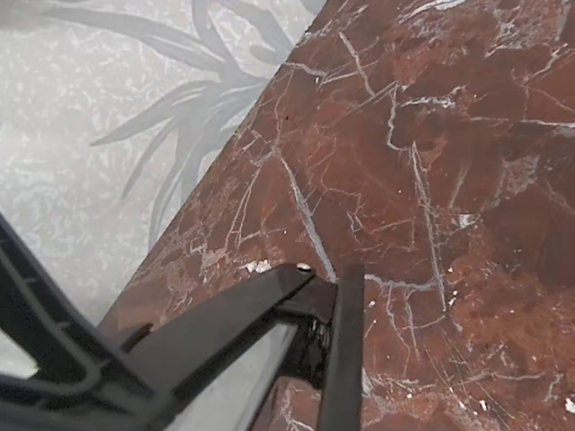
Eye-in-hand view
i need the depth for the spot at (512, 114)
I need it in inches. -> 14 inches.
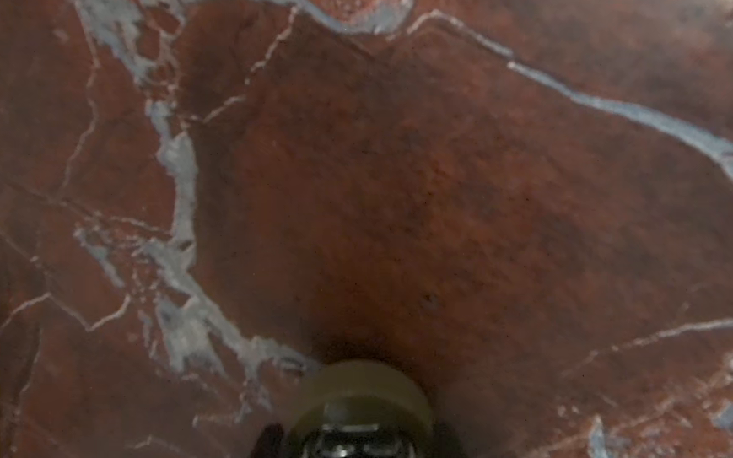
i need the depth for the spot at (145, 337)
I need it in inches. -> 4 inches.
